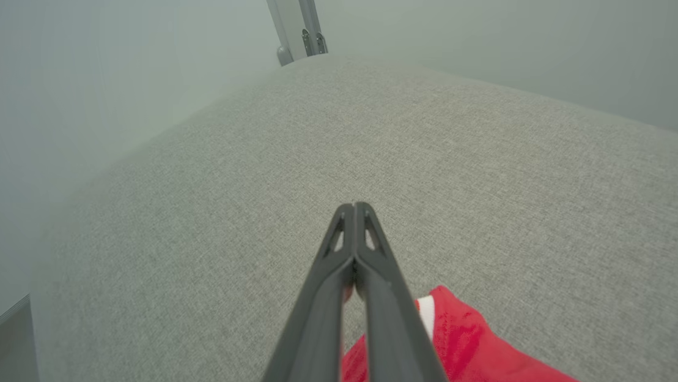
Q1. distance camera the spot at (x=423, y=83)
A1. 0.349 m

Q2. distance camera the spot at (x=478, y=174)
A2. 0.224 m

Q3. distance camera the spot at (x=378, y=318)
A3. 0.065 m

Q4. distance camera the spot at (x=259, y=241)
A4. 0.225 m

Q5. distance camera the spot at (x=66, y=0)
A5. 0.505 m

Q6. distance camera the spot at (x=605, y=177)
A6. 0.202 m

